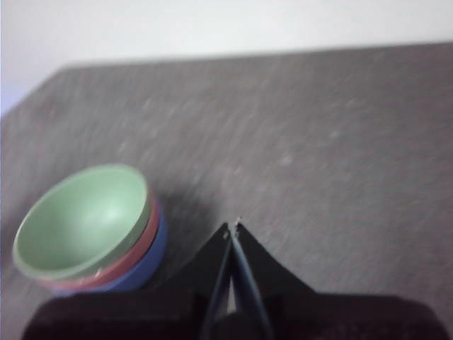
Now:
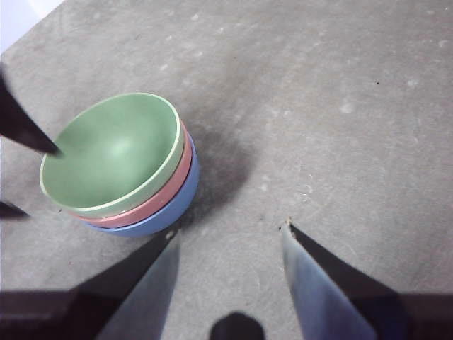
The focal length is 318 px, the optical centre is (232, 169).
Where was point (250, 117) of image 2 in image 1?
[207, 178]
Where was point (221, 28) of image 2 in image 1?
[172, 110]
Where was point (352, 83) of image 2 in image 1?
[288, 141]
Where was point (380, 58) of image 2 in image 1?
[305, 119]
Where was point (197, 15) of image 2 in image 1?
[149, 103]
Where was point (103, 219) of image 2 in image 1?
[81, 282]
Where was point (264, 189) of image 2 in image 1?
hidden
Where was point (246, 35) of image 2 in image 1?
[194, 113]
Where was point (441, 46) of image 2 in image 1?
[350, 105]
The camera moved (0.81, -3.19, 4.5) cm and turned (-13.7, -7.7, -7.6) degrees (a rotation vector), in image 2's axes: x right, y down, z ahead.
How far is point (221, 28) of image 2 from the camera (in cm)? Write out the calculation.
Match in image 1: (172, 110)
Lens distortion: small
Without the rotation = (172, 110) rotated by (13.7, 7.7, 7.6) degrees = (227, 22)
Shift in x = 227 − 221 = 6 px, too small to triangulate
Depth ≈ 57.6 cm
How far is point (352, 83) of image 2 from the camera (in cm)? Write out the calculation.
Match in image 1: (288, 141)
Lens distortion: small
Without the rotation = (288, 141) rotated by (13.7, 7.7, 7.6) degrees = (346, 70)
Shift in y = 70 − 83 = -13 px
Pixels from centre = 70 − 169 = -99 px
Depth = (focal length × move down − pixels from centre × move ahead) ÷ shift = (318 × (-3.19) − (-99) × 4.5) ÷ (-13) = (-1014.42 − (-445.5)) ÷ (-13) = -568.92 ÷ (-13) = 43.8 cm
